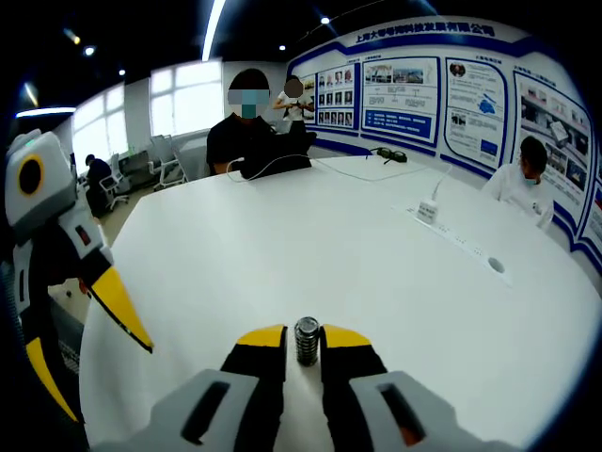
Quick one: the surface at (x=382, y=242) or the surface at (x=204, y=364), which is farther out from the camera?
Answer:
The surface at (x=382, y=242), I'd say.
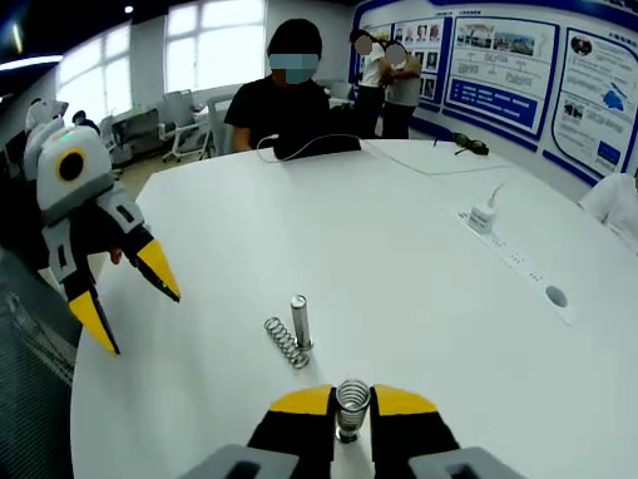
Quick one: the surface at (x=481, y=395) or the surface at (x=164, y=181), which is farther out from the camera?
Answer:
The surface at (x=164, y=181), I'd say.
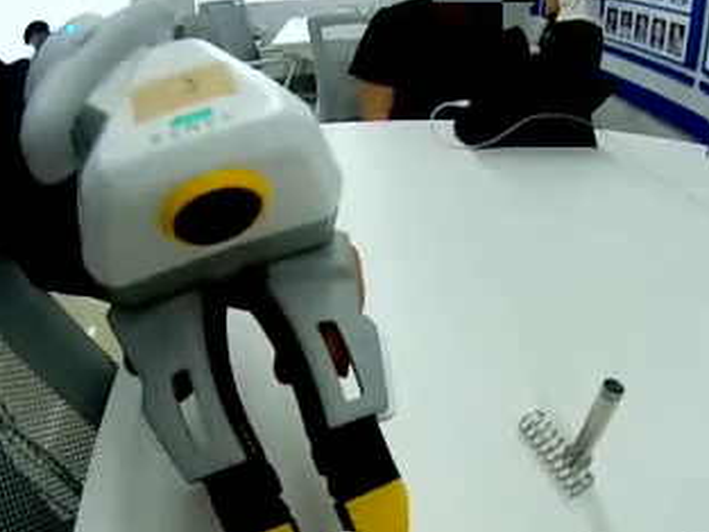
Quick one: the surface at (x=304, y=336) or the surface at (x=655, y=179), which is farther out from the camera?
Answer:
The surface at (x=655, y=179), I'd say.
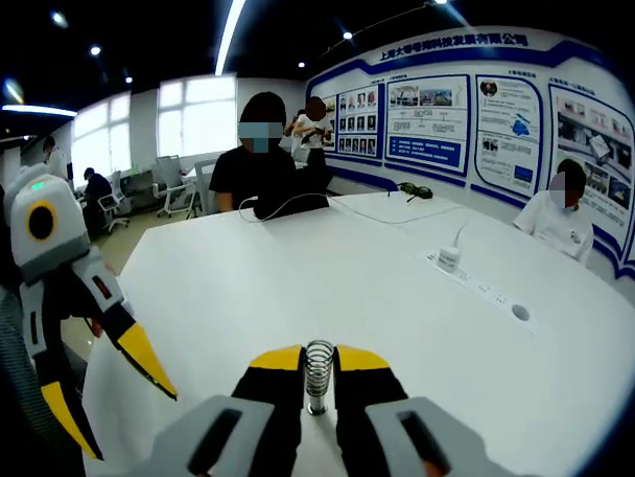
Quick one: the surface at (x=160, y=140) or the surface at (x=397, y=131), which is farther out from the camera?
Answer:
The surface at (x=160, y=140), I'd say.
